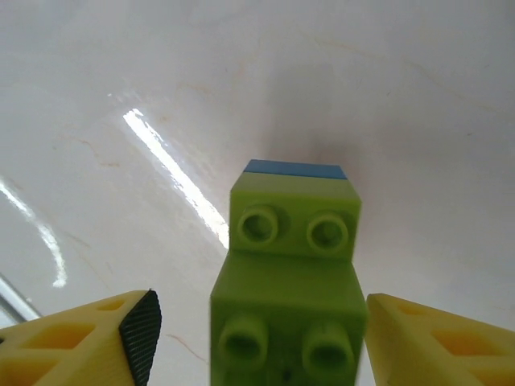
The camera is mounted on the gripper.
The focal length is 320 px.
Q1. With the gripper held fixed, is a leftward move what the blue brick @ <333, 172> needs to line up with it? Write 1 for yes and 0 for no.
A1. 1

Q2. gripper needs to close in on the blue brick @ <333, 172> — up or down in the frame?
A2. Up

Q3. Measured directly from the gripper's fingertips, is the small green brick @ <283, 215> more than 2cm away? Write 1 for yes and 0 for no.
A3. 1

